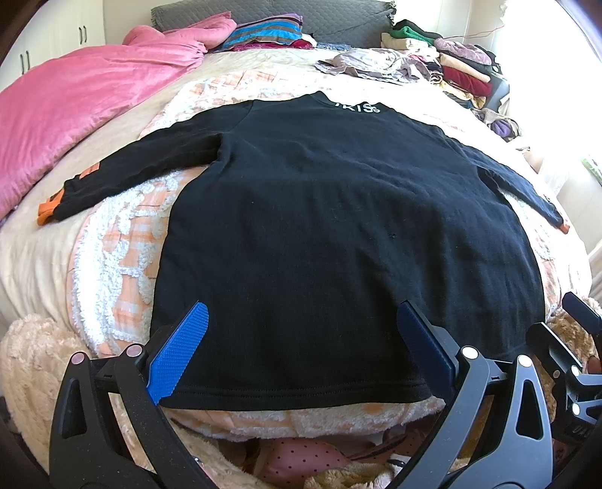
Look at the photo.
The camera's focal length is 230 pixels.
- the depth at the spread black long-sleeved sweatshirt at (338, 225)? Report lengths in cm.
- 18.5 cm
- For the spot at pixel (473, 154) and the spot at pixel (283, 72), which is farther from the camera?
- The spot at pixel (283, 72)
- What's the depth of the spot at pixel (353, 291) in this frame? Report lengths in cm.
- 16.0 cm
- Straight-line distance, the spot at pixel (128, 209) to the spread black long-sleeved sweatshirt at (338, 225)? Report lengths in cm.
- 21.4 cm
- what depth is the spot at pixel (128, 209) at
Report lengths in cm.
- 19.6 cm
